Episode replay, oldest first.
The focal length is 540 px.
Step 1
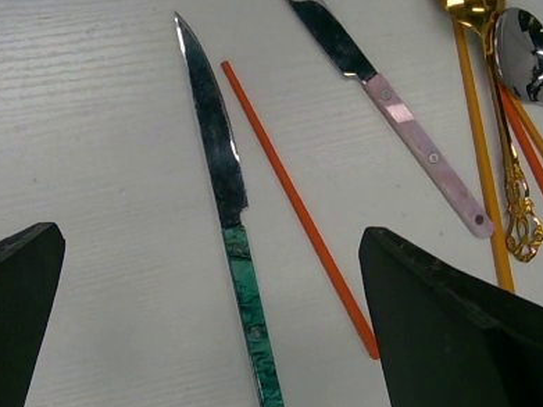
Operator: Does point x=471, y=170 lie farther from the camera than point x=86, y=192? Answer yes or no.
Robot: Yes
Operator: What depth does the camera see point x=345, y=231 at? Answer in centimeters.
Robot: 31.3 centimetres
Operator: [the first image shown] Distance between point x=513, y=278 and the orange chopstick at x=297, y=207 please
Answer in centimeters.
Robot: 13.9 centimetres
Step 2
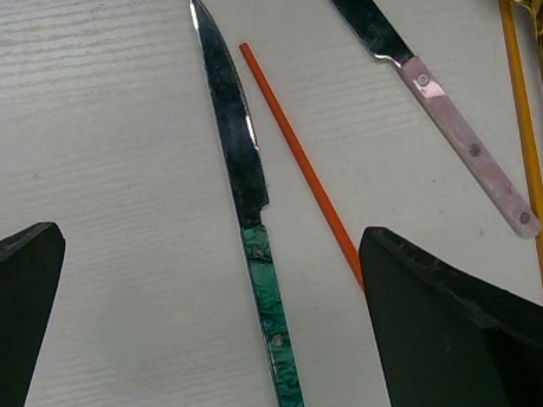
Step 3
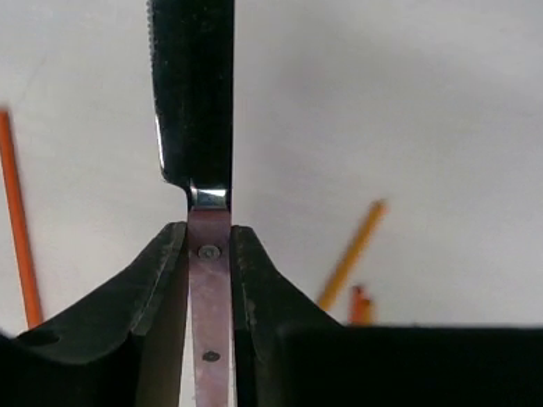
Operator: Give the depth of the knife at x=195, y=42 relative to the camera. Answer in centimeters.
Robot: 10.5 centimetres
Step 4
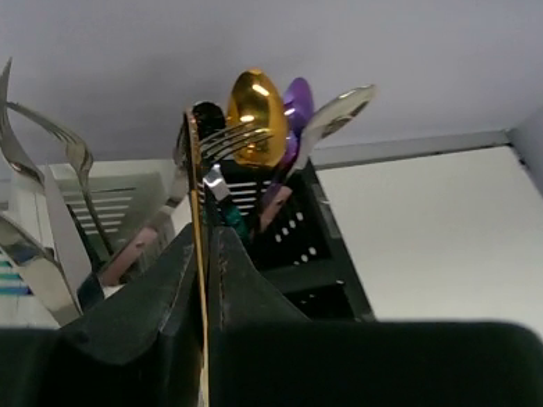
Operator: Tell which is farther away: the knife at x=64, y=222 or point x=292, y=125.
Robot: Point x=292, y=125
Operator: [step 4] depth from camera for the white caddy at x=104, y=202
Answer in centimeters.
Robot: 34.7 centimetres
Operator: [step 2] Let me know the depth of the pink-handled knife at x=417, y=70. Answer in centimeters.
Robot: 28.1 centimetres
